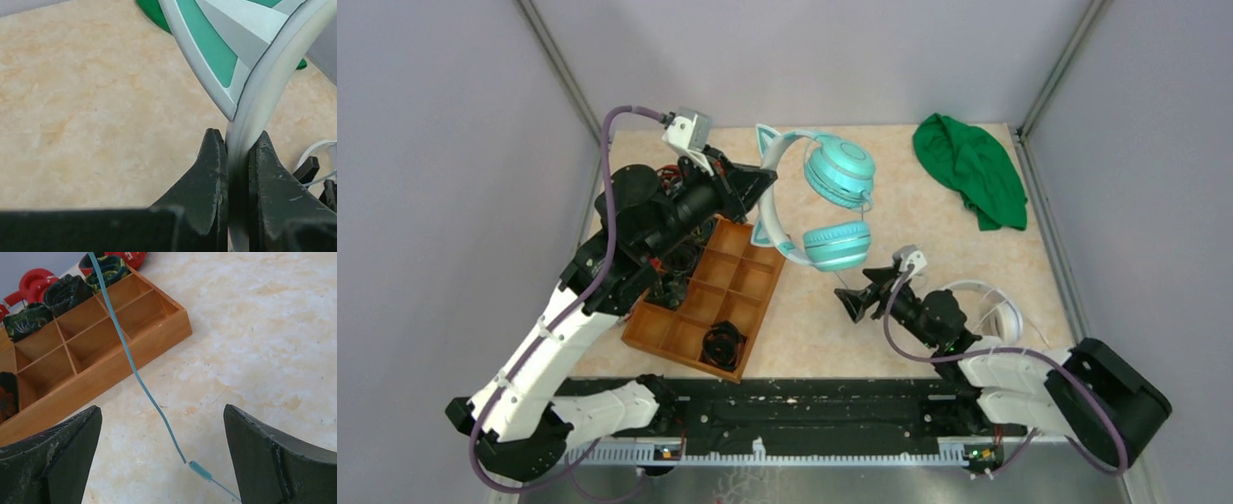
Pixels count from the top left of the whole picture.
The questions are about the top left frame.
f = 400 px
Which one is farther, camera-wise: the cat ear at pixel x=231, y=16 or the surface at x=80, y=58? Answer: surface at x=80, y=58
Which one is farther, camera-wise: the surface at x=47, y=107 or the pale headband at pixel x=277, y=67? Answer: surface at x=47, y=107
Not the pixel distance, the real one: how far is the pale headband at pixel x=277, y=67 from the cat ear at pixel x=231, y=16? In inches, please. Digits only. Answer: 0.8
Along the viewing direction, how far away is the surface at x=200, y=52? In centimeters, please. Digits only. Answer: 11.8
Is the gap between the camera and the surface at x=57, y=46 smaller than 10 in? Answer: No
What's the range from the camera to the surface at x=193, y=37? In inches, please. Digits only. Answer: 4.6
